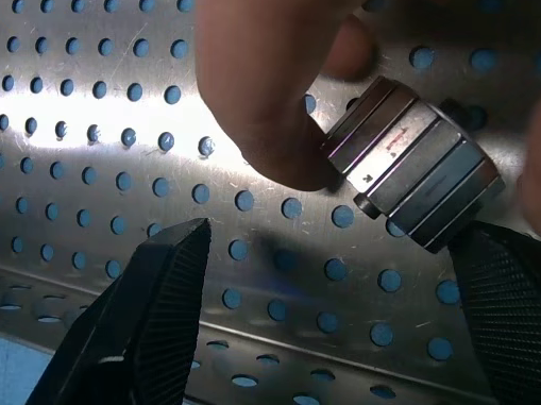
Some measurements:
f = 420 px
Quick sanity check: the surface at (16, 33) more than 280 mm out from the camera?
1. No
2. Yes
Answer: 1
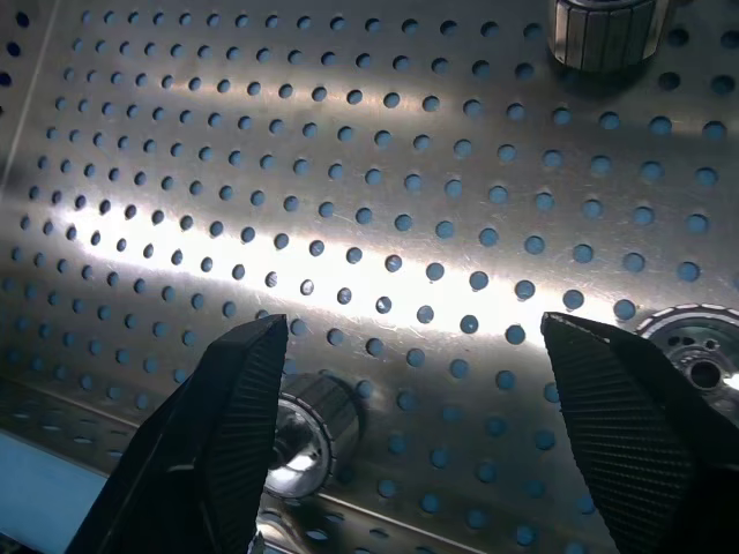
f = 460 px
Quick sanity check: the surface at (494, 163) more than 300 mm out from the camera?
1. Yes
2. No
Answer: 2
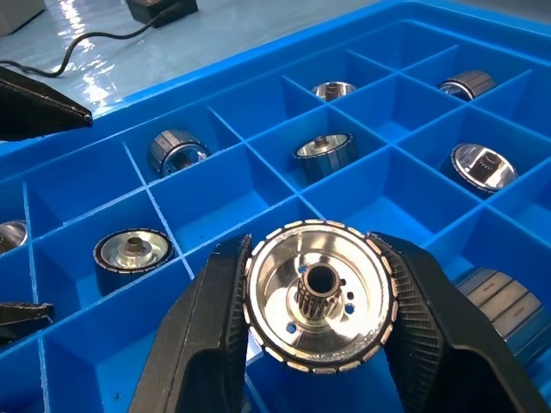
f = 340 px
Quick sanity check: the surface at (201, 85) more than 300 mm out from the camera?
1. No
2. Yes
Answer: 1
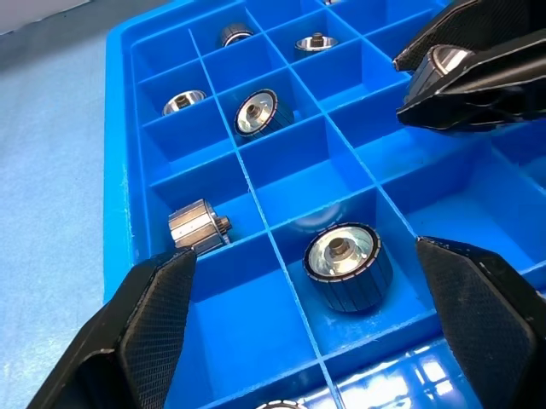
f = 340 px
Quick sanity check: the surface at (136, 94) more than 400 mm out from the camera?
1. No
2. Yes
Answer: 1
